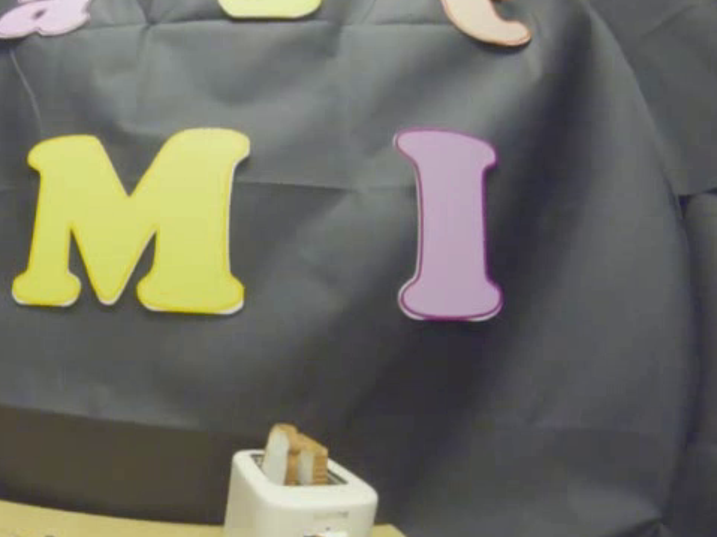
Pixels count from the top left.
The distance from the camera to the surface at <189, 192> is 66.1 centimetres.
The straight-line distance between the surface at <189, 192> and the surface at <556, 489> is 72.9 centimetres.
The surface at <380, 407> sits 64.7 centimetres from the camera.
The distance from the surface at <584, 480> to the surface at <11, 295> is 92.3 centimetres.
